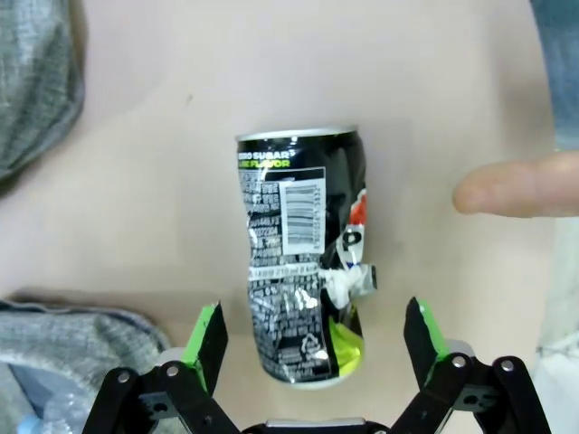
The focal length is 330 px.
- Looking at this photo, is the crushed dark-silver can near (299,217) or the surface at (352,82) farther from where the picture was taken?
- the surface at (352,82)
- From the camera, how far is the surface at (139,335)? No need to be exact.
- about 7 in
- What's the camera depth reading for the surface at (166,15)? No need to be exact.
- about 6 in
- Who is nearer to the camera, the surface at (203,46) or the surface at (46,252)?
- the surface at (203,46)
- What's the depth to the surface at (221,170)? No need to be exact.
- about 6 in
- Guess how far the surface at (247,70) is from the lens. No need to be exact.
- about 6 in
